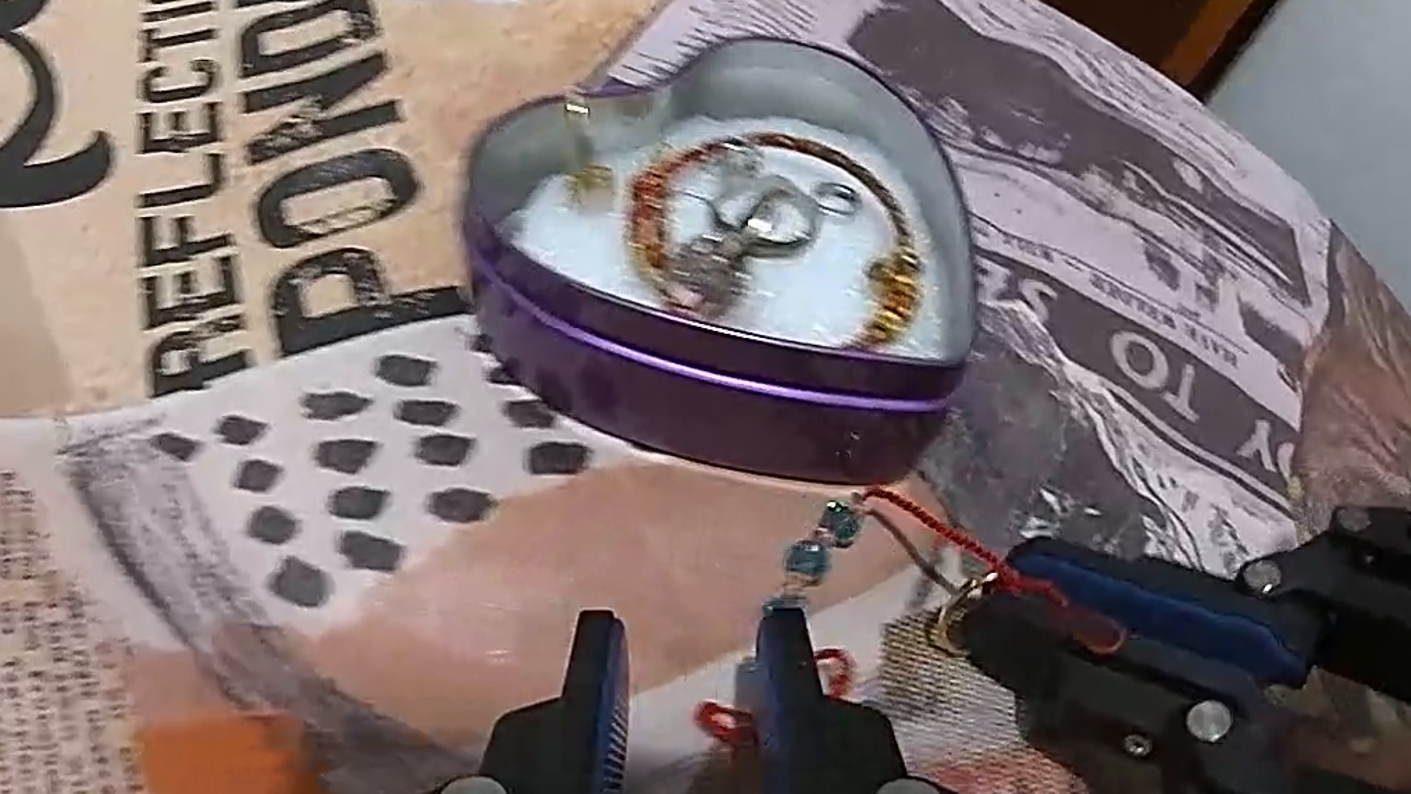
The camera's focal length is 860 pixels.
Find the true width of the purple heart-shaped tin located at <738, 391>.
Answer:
Close to 3.7 inches.
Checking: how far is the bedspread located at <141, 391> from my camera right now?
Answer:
It's about 5.7 inches away.
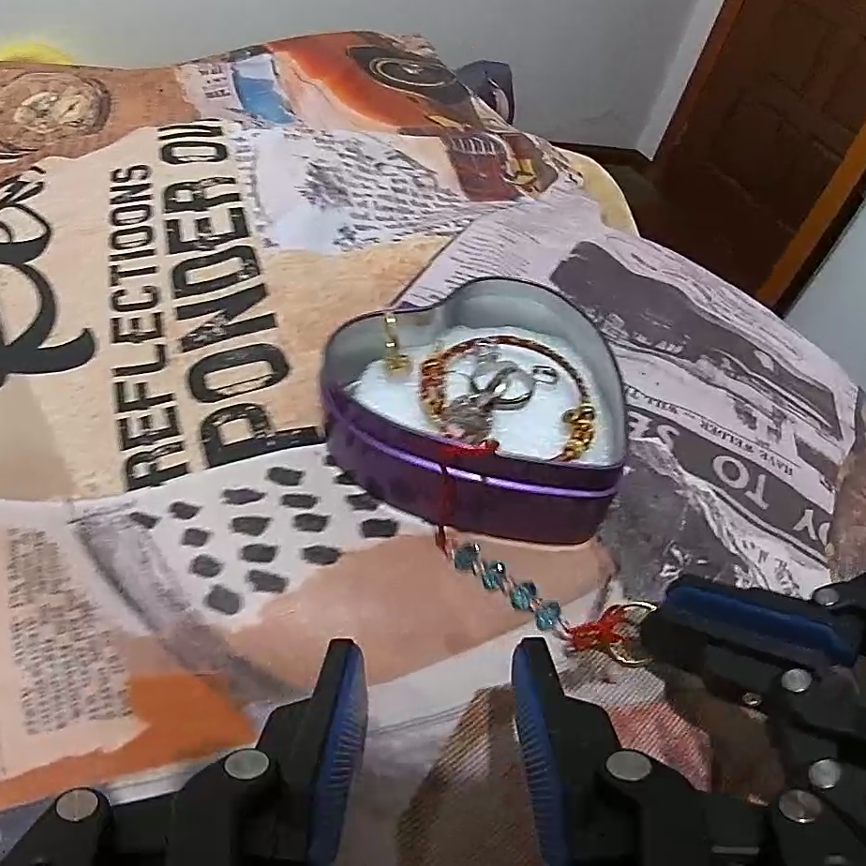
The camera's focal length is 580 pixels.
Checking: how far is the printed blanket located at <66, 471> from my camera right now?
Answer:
It's about 6.5 inches away.
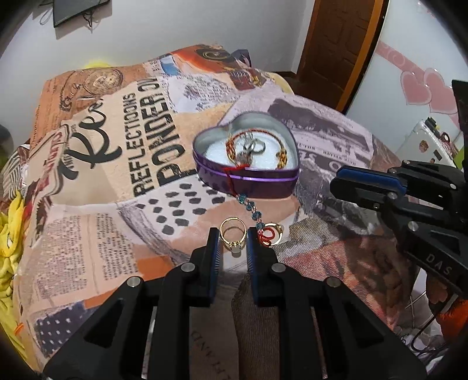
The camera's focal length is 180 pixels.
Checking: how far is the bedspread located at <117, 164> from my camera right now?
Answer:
It's about 7.0 inches away.
